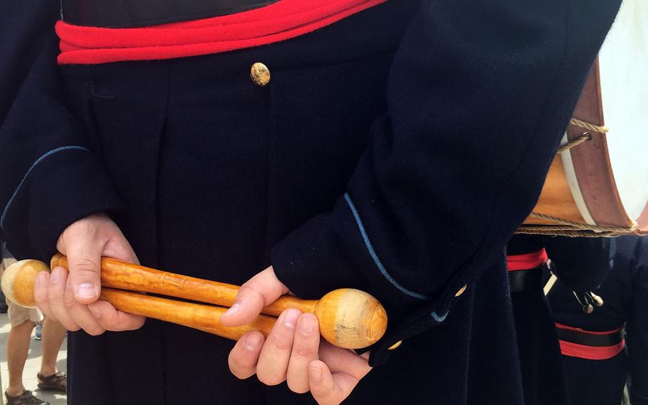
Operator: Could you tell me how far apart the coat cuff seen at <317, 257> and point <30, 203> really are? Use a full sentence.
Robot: Between the coat cuff seen at <317, 257> and point <30, 203>, the distance is 15.2 in.
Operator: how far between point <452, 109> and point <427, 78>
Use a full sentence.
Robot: In the real scene, point <452, 109> and point <427, 78> are separated by 2.0 in, point to point.
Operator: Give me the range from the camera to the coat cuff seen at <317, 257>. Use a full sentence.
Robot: By my estimate, the coat cuff seen at <317, 257> is 37.1 in from the camera.
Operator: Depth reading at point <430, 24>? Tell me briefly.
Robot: The distance between the lens and point <430, 24> is 36.4 in.
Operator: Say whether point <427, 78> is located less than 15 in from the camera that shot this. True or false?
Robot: False
